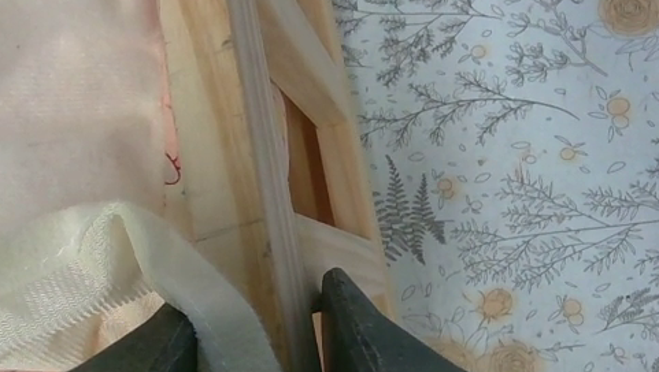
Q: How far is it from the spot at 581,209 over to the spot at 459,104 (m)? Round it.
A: ~0.10 metres
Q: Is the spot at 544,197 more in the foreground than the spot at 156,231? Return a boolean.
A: false
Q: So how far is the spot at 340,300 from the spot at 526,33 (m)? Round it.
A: ~0.34 metres
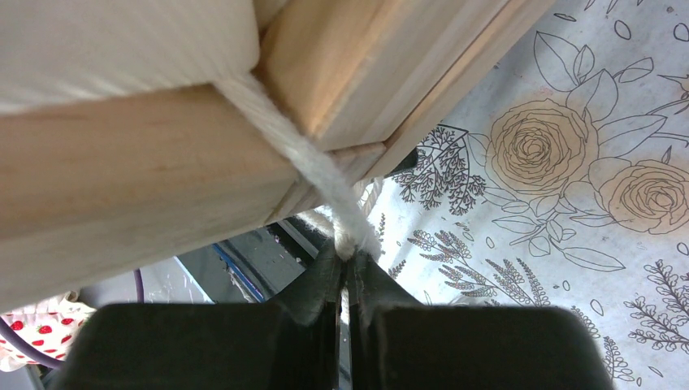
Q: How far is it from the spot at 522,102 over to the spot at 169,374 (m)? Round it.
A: ~0.15 metres
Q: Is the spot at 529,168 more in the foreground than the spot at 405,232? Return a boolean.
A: true
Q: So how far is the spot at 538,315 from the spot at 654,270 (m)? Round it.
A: ~0.14 metres
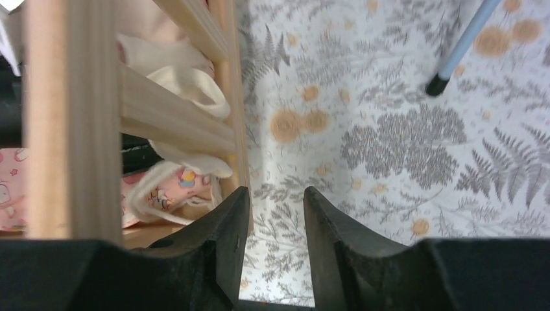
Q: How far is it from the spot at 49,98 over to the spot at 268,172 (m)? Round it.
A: ~0.30 metres
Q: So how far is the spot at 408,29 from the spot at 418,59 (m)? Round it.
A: ~0.04 metres
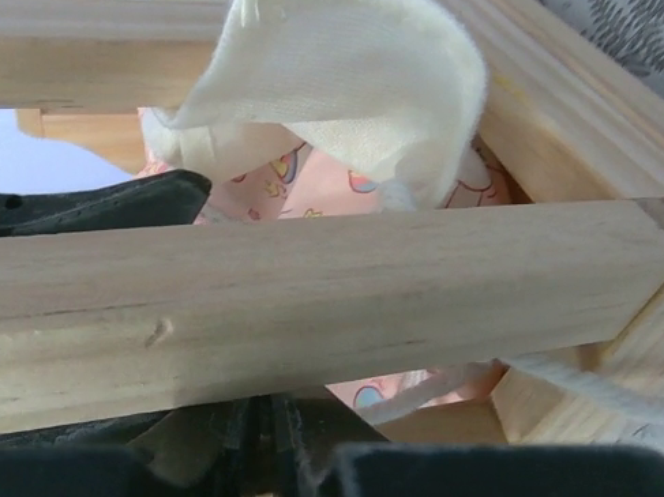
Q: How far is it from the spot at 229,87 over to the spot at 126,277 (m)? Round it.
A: ~0.06 metres
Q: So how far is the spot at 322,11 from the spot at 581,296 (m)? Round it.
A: ~0.07 metres
